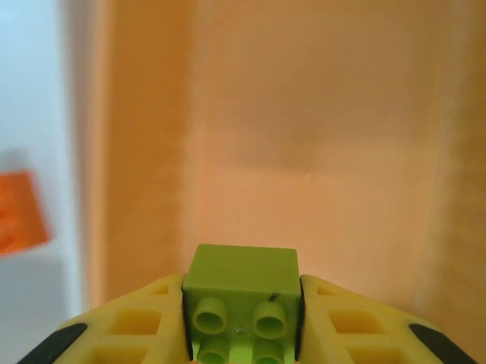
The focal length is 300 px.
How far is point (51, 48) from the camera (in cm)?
17.8
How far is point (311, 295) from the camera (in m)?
0.076
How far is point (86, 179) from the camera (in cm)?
11.3
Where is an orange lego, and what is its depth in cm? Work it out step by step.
Pixel: (23, 224)
Endpoints: (12, 172), (25, 248)
Apparent size = sqrt((25 - 12)**2 + (248 - 172)**2) = 77 px
Real size ~ 4.7 cm
Depth = focal length * real size / apparent size = 300 * 4.7 / 77 = 18.3 cm
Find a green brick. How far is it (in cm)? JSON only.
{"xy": [241, 290], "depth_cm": 7.1}
